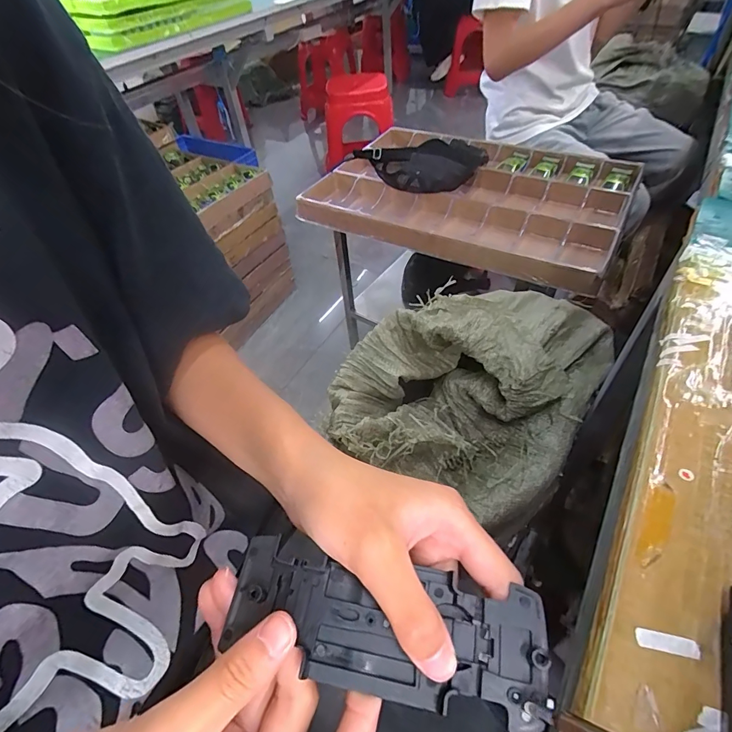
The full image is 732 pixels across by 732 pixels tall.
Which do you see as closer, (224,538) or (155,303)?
(155,303)

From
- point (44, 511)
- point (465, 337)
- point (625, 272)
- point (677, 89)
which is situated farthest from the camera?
point (677, 89)

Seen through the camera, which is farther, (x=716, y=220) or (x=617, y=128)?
(x=617, y=128)

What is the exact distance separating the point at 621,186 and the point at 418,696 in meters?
1.028

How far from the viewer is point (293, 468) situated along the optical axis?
19.8cm

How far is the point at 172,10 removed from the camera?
4.138ft

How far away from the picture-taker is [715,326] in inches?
10.04

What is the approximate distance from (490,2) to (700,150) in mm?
631

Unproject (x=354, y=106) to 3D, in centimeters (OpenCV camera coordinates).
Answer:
(-4.6, -102.0, 161.6)

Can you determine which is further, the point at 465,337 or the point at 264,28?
the point at 264,28

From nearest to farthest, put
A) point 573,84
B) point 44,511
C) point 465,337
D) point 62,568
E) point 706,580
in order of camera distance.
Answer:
1. point 706,580
2. point 44,511
3. point 62,568
4. point 465,337
5. point 573,84

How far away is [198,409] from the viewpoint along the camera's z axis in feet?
0.867

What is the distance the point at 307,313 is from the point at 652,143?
116.4cm

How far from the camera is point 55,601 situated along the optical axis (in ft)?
0.779

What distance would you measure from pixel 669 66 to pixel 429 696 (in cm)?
203.1

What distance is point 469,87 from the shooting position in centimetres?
238.2

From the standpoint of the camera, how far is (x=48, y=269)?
0.183 metres

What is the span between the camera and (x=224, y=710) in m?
0.139

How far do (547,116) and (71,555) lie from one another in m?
1.264

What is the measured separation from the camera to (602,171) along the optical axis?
942 mm

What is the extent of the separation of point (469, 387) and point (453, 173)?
1.792 ft

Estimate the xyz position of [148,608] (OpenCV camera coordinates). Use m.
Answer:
(-0.144, 0.161, 0.272)

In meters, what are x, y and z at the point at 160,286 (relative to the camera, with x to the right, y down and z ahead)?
(-0.121, -0.047, 0.241)
